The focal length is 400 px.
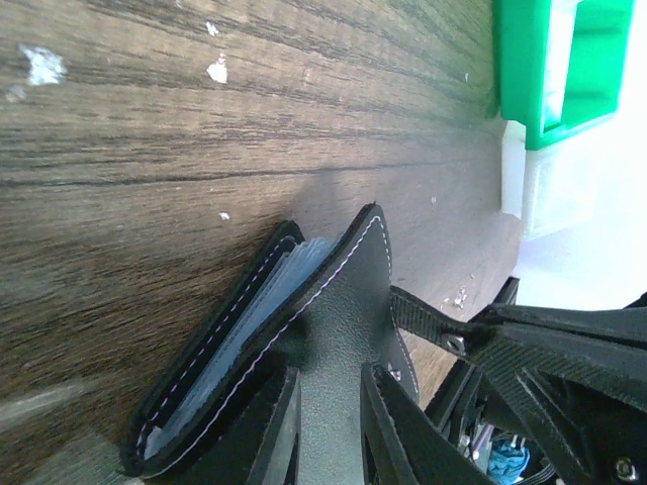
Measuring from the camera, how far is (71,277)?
0.210 ft

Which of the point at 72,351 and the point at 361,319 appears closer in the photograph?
the point at 72,351

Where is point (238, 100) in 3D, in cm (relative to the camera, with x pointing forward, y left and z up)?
(8.7, 2.0, 3.2)

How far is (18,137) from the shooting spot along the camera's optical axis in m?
0.055

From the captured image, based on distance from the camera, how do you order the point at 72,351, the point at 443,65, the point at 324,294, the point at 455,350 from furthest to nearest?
the point at 443,65
the point at 455,350
the point at 324,294
the point at 72,351

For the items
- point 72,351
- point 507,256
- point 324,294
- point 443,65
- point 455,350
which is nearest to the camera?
point 72,351

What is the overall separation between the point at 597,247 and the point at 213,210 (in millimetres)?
701

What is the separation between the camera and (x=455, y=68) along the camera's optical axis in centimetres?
21.1

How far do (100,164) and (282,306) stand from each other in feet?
0.169

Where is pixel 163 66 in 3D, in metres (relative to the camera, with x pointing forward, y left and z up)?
(0.071, 0.030, 0.032)

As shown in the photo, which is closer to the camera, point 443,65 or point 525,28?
point 443,65

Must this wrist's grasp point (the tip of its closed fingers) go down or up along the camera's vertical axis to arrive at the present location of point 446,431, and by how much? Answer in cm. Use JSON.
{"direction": "down", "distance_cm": 13.6}

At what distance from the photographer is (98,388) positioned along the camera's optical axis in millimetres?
71

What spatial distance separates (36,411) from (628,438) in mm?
158

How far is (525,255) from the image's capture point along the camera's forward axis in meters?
0.682

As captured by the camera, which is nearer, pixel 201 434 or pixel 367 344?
pixel 201 434

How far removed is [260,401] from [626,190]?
695 mm

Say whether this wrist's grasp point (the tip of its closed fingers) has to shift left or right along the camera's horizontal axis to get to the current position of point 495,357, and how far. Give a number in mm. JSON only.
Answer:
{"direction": "right", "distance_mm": 50}

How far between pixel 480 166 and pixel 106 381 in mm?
289

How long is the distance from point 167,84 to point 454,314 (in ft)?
0.942

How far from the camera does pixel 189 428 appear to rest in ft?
0.267

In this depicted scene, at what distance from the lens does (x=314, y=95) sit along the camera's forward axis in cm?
11.1

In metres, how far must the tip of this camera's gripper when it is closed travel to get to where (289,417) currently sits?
0.020

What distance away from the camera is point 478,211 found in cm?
32.1

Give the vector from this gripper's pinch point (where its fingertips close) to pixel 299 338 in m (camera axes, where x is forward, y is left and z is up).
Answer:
(0.005, 0.008, 0.011)

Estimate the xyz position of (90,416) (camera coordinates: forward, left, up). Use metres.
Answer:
(0.071, 0.043, -0.031)

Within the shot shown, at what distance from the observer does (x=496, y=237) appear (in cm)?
42.6
